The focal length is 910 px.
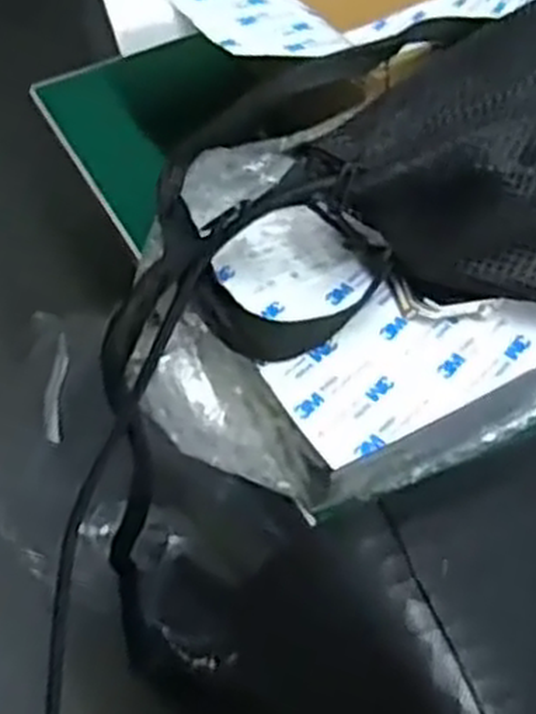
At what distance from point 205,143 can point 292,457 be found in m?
0.151

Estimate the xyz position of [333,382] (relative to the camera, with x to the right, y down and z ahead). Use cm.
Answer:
(2.5, 0.9, 35.4)

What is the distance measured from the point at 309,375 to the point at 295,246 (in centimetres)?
6.6

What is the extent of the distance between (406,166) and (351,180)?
21mm

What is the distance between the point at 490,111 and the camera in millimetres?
321

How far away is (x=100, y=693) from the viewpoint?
1026mm

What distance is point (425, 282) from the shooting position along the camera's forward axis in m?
0.371

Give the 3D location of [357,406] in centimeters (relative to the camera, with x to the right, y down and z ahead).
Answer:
(3.4, 1.7, 34.7)

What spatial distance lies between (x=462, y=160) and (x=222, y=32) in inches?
4.93

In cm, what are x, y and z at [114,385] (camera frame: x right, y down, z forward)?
(-6.4, 1.0, 38.8)

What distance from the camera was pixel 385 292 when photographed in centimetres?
37.7

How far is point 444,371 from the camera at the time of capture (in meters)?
0.357

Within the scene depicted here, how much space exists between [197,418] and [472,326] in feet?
0.385

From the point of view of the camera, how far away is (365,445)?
33.6 centimetres

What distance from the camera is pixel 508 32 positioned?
1.215ft

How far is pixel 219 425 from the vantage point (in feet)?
1.230

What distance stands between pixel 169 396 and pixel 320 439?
7.4 centimetres

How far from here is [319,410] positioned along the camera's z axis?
34.6 centimetres
